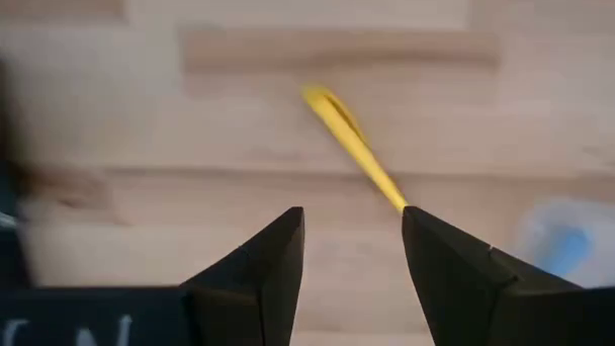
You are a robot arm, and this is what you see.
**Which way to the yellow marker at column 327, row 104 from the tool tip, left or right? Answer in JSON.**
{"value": "left"}

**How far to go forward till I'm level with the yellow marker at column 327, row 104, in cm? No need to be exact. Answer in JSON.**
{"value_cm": 11}

